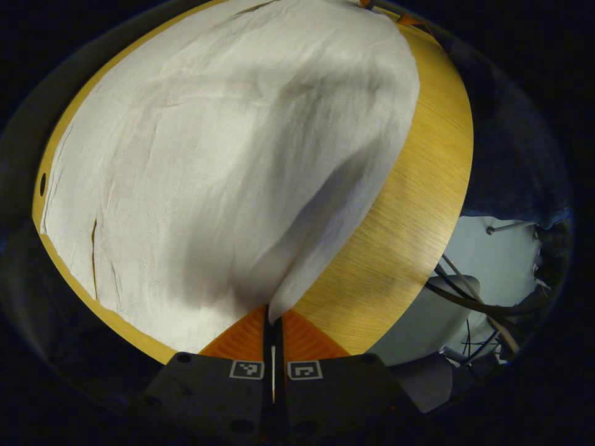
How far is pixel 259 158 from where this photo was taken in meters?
0.129

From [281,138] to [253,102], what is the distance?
43mm

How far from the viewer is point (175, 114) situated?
0.121 meters

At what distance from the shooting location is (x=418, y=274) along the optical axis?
0.141 metres

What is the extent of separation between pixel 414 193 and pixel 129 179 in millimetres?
242

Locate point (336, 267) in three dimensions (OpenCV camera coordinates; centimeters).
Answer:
(2.9, 3.7, 14.0)

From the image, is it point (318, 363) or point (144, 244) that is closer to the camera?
point (318, 363)

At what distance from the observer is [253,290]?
0.462 feet

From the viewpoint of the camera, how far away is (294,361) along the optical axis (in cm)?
6.4

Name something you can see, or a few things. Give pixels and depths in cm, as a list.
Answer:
- wooden table (406, 217): 13.3 cm

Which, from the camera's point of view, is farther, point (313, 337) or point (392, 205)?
point (392, 205)

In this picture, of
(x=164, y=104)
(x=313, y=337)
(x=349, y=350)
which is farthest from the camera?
(x=349, y=350)

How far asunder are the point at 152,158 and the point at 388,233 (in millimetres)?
203

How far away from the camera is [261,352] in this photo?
0.077 metres

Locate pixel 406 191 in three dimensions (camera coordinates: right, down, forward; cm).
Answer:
(8.1, -2.6, 13.0)

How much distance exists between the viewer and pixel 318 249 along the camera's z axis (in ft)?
0.443

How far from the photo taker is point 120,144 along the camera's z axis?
0.122 metres
